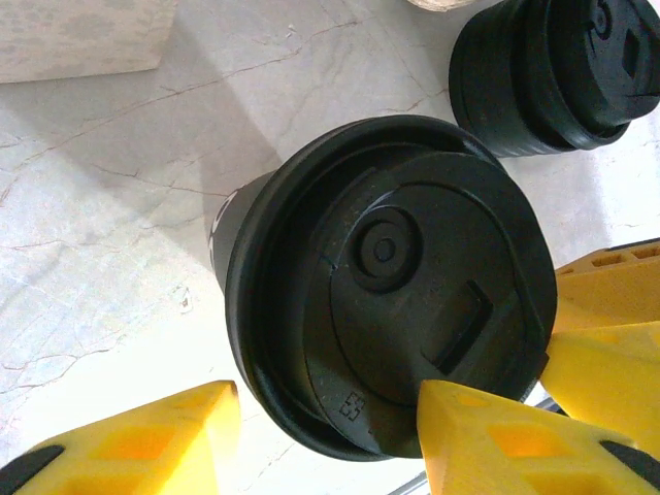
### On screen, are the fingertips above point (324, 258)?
No.

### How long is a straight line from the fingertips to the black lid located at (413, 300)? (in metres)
0.031 metres.

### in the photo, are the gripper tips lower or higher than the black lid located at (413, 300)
Lower.

